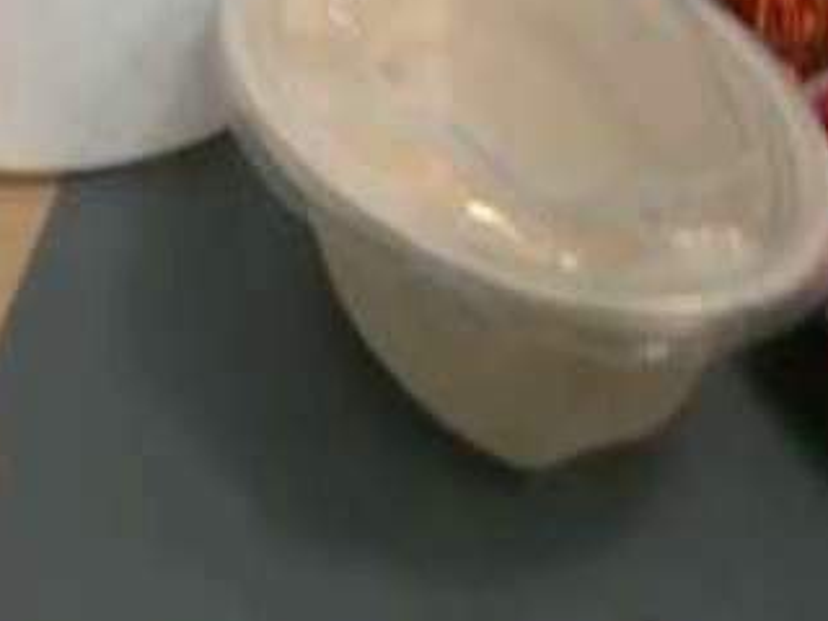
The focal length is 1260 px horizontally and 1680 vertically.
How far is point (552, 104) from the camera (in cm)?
38.6
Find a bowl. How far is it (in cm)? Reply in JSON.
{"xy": [575, 218], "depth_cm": 28.2}
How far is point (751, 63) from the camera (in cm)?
34.7
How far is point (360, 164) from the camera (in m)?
0.301
